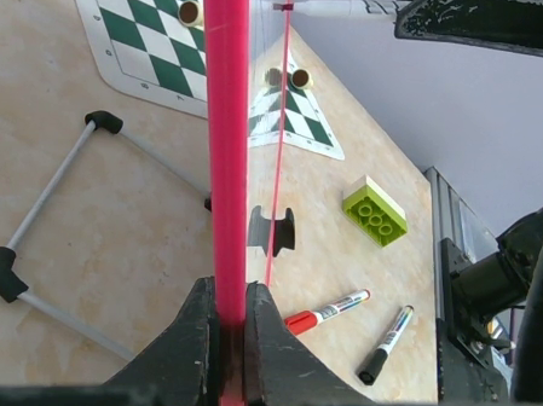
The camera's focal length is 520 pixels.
How far should you strafe to line up with the board located at (x=149, y=50) in cm? Tell me briefly. 6.9 centimetres left or so.
Forward distance along the approach axis, fingertips to the board located at (x=149, y=50) in cm? Tell me briefly. About 31.3 centimetres along the axis.
how far is the hand from the green block at the finger tips
Answer in cm. Answer in a sentence. Distance is 41.4 centimetres.
how far forward must the claw go to be level with the marker located at (x=374, y=366)
Answer in cm. Tell me briefly. 9.7 centimetres in the pointing direction.
Would the gripper have to move left or right to meet the marker located at (x=374, y=366)? Tell me briefly. Confirmed: right.
